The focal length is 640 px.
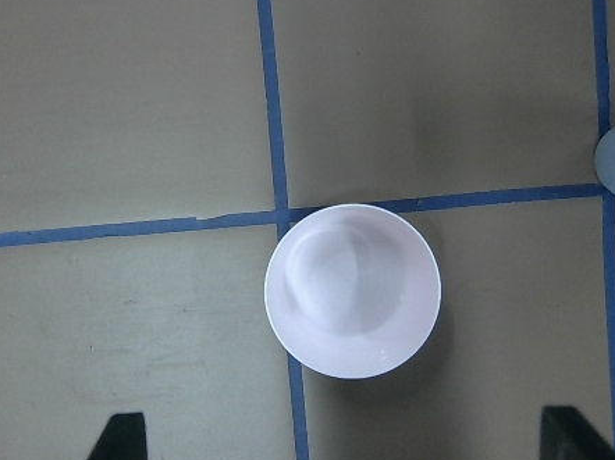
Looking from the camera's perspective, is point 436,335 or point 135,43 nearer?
point 135,43

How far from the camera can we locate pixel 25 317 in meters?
0.482

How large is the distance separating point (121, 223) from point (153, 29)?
0.144 m

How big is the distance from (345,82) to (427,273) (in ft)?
0.488

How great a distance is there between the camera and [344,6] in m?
0.458

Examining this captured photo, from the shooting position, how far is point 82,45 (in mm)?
458

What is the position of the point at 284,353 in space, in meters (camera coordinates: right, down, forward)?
(-0.017, 0.092, 0.489)

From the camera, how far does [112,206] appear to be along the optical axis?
473mm

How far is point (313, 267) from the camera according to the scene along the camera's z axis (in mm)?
478

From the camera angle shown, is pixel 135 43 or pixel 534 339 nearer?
pixel 135 43

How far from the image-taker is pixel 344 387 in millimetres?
492

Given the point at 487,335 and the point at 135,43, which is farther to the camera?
the point at 487,335

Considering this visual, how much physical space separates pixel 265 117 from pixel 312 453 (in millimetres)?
256

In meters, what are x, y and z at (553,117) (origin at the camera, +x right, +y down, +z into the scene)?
(0.179, -0.082, 0.470)

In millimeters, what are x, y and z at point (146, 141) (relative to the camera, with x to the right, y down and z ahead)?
(-118, -65, 467)

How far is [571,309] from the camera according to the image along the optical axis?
48.8 cm

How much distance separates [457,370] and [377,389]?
61mm

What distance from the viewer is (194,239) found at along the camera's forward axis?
47.7 centimetres

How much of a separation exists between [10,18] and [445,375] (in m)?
0.416

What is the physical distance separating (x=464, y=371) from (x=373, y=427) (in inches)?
3.14

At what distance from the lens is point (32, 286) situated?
47.9cm
